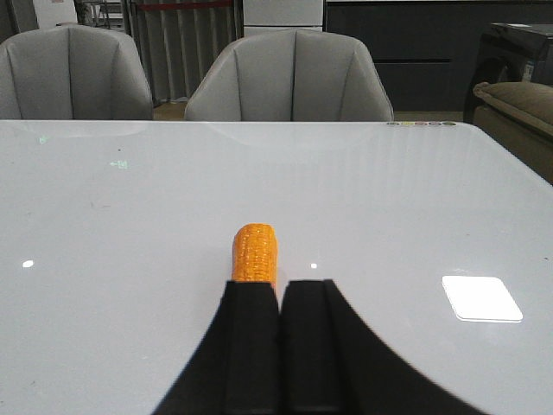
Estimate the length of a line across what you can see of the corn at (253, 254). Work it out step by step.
Physical span ≈ 4.1 cm
Edges: (232, 254), (277, 255)
Span in the image = √((277 - 232)² + (255 - 254)²) = 45 px
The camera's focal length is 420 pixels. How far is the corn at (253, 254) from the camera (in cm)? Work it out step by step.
Depth = focal length · physical span / span in the image = 420 · 4.1 / 45 = 38.3 cm
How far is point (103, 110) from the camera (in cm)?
116.1
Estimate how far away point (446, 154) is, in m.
0.71
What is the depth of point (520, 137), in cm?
130.4
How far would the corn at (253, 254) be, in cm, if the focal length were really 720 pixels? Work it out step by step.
Depth = focal length · physical span / span in the image = 720 · 4.1 / 45 = 65.6 cm
